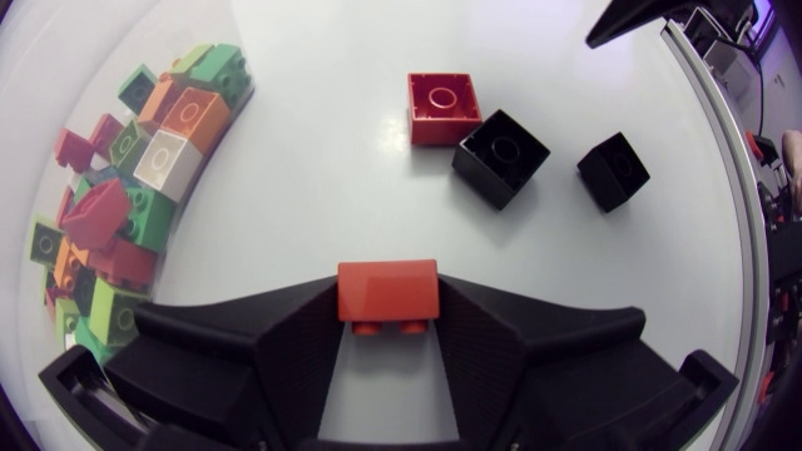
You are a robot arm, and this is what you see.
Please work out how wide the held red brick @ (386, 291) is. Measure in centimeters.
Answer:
I'd estimate 1.9 centimeters.
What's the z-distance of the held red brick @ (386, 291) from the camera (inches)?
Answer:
Estimated at 3.3 inches.
